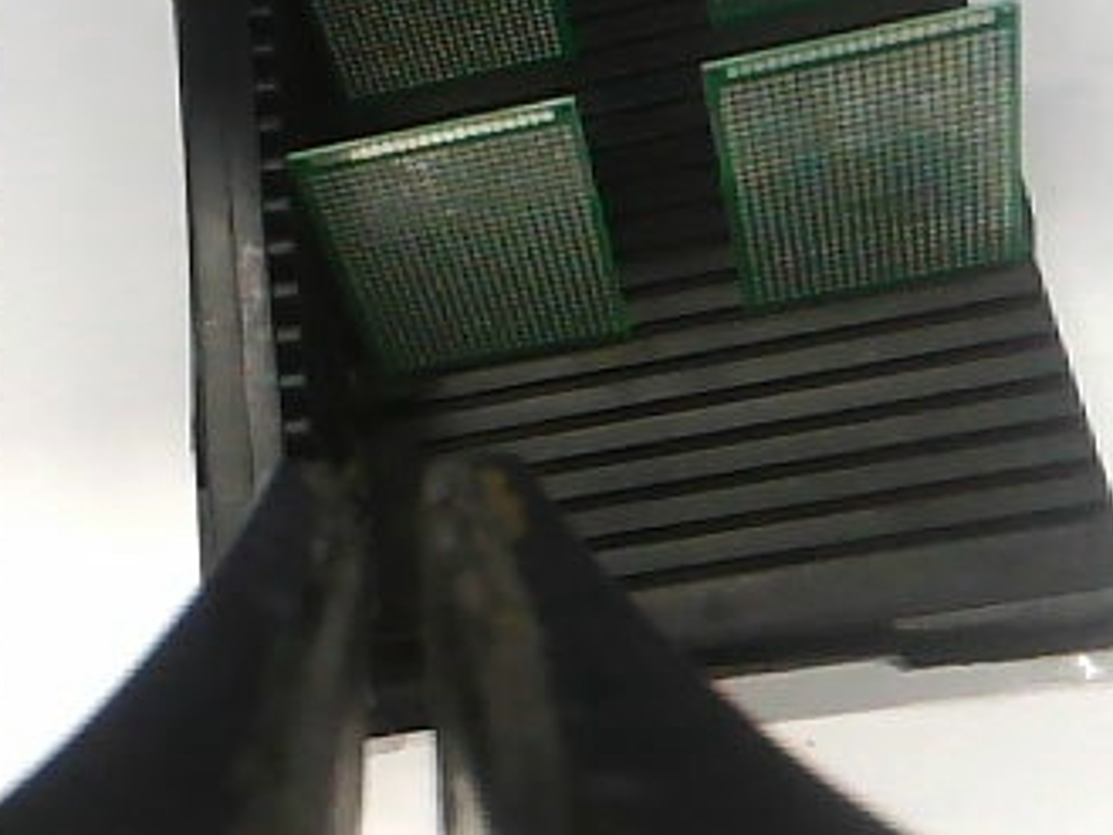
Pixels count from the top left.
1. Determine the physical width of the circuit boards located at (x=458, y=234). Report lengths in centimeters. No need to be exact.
~6 centimeters
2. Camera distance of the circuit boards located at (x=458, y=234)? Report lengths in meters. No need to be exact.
~0.35 meters
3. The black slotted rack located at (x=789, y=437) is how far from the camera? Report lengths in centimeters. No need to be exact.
~36 centimeters
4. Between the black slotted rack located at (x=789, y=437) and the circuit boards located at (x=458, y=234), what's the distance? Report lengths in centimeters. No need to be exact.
~8 centimeters
